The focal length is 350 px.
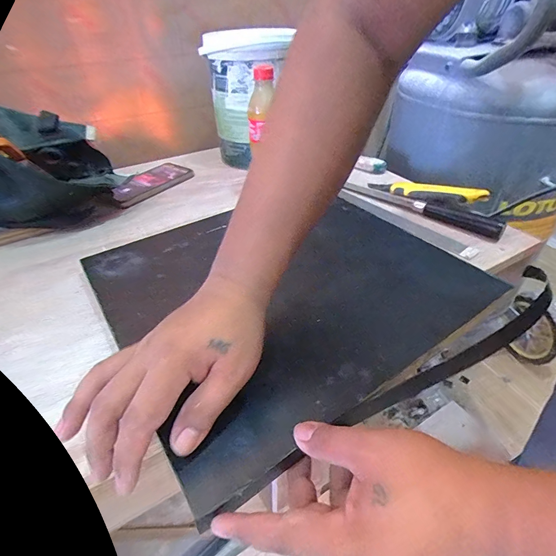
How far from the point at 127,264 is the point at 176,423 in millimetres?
252

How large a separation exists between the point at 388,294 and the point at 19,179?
48.5 cm

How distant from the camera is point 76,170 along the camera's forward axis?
1.824 feet

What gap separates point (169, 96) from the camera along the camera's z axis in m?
0.734

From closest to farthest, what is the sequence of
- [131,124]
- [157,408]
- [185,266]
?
[157,408]
[185,266]
[131,124]

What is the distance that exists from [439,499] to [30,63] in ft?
2.769

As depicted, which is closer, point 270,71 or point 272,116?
point 272,116

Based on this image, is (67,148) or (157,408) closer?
(157,408)

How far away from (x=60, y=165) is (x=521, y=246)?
0.681m

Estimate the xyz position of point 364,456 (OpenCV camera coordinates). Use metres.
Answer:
(0.051, 0.106, 0.207)

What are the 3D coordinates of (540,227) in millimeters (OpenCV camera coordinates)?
(548, -106, 731)

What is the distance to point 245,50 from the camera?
0.573 metres

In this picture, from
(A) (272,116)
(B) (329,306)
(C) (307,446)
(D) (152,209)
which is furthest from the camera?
(D) (152,209)

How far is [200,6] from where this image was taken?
0.667 meters

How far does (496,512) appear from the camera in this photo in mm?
175

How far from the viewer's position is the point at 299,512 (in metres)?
0.204

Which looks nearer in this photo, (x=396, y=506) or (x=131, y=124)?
(x=396, y=506)

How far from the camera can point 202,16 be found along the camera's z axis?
2.238 ft

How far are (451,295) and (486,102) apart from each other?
40.9 cm

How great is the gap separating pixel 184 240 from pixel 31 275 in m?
0.197

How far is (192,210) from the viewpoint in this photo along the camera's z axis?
0.571 meters

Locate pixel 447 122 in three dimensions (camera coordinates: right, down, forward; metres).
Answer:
(0.302, -0.275, 0.622)

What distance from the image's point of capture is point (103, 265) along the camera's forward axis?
0.424 m
